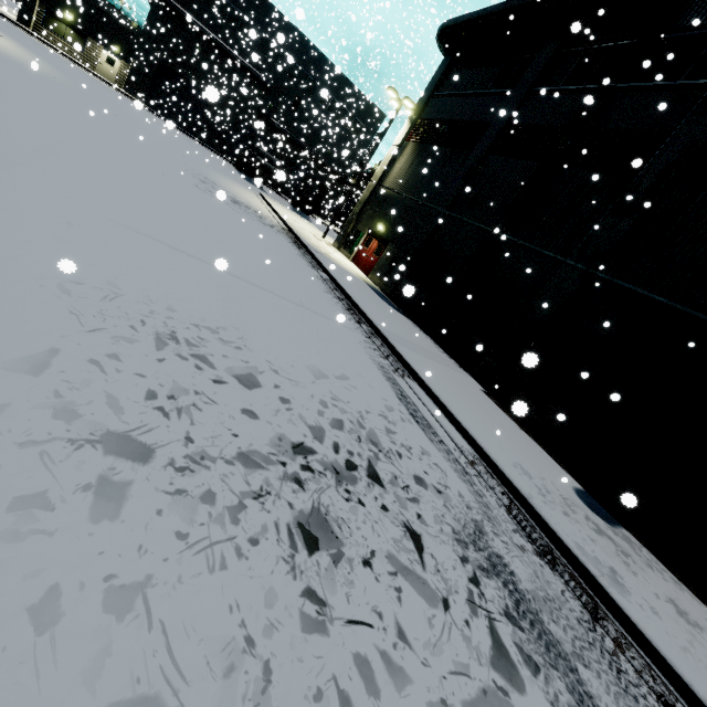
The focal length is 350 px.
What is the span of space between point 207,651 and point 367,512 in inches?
80.3

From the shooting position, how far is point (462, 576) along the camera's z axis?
12.6 feet

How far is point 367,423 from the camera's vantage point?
5.59 metres

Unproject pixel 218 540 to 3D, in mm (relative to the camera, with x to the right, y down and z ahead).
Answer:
(-994, 1376, 2598)

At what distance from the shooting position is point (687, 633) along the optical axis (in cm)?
525

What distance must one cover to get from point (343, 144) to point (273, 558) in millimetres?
49241

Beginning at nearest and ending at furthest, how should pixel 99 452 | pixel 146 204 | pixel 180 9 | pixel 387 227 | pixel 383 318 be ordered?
pixel 99 452 → pixel 146 204 → pixel 383 318 → pixel 387 227 → pixel 180 9

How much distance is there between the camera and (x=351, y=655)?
2.45 m

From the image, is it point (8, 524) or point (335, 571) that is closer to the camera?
point (8, 524)

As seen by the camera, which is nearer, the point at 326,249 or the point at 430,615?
the point at 430,615

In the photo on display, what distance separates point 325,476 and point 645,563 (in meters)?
7.10

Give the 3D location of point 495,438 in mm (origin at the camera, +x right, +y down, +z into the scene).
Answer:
(3231, 1924, 8047)

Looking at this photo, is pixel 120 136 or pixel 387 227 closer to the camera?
pixel 120 136

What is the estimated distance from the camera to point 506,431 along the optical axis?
360 inches

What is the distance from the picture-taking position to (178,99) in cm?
3722

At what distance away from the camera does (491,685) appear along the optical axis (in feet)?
9.52

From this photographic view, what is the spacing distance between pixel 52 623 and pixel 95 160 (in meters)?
11.1

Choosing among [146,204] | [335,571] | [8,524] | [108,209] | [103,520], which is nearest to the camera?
[8,524]

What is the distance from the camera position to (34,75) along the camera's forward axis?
48.2 ft

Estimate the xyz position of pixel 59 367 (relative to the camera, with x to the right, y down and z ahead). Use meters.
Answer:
(-2.56, 0.12, 3.07)

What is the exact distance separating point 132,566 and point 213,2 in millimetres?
49183

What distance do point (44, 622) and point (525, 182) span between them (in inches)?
668

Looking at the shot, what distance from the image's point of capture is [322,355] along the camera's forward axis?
6.95 meters
